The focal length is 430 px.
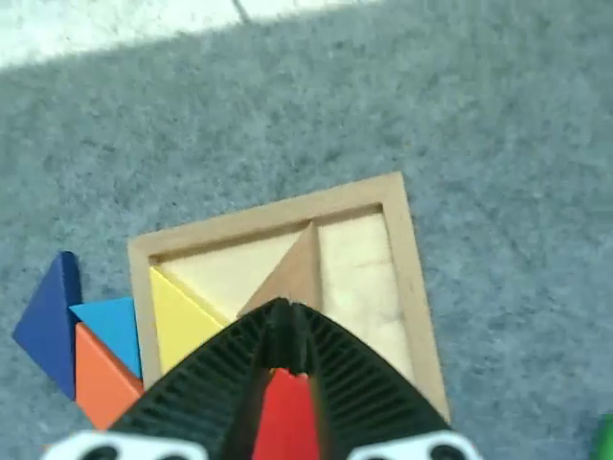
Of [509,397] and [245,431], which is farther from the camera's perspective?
[509,397]

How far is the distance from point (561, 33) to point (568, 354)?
0.115 meters

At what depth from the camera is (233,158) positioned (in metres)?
0.189

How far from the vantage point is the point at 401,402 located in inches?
3.48

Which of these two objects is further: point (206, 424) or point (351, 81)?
point (351, 81)

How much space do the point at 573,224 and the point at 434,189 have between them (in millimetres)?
49

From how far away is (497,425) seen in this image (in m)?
0.152

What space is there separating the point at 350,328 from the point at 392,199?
5.2 centimetres

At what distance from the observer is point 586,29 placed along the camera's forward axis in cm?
15.6

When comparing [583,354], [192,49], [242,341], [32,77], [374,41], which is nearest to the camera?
[242,341]

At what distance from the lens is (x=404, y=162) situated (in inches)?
6.66

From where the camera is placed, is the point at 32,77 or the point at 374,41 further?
the point at 32,77

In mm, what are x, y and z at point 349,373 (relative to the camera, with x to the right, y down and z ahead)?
(7, 32, 98)

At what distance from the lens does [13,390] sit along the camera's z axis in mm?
209

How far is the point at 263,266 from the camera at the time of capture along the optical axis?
0.178 m

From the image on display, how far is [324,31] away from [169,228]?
10.7 centimetres

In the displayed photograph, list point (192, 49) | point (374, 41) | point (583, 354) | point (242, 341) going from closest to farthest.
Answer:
point (242, 341) < point (583, 354) < point (374, 41) < point (192, 49)

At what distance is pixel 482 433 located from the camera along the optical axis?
153mm

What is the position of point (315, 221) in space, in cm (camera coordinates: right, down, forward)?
(-0.1, -0.3, 17.3)

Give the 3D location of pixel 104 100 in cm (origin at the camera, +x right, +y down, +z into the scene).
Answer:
(-10.3, -6.3, 21.1)

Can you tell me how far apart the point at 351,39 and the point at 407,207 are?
7.6cm

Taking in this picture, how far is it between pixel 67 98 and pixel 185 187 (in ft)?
0.274

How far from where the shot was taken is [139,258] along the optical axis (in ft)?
0.614
